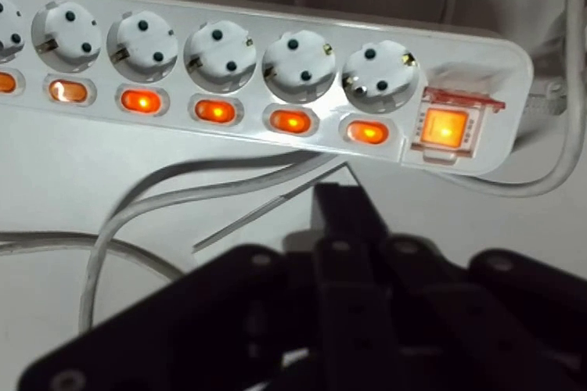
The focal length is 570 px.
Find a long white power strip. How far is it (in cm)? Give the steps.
Pixel: (317, 80)
Edges: (222, 135), (239, 5)
Size in pixels = sqrt((239 - 222)^2 + (135 - 5)^2) = 131 px
Actual size ≈ 7.2 cm
Depth = focal length * actual size / size in pixels = 570 * 7.2 / 131 = 31.3 cm
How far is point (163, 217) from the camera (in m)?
0.398
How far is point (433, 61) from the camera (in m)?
0.291
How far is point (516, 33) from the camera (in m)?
0.338
